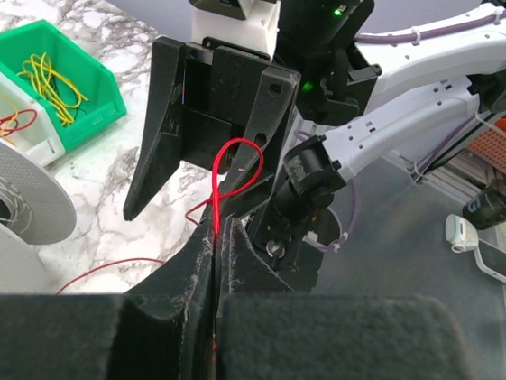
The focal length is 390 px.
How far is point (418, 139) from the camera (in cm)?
83.4
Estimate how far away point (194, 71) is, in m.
0.277
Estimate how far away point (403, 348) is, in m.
0.031
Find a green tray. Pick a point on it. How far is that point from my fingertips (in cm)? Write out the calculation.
Where the fingertips would meet: at (221, 226), depth: about 14.9 cm
Green tray: at (7, 48), depth: about 55.4 cm
Ahead = object depth - fingertip depth = 55.4 - 14.9 = 40.5 cm
Right of the fingertips: about -32.7 cm
Down from the fingertips: about -20.3 cm
Straight-line distance = sqrt(ahead^2 + right^2 + down^2) = sqrt(40.5^2 + (-32.7)^2 + (-20.3)^2) = 55.9 cm
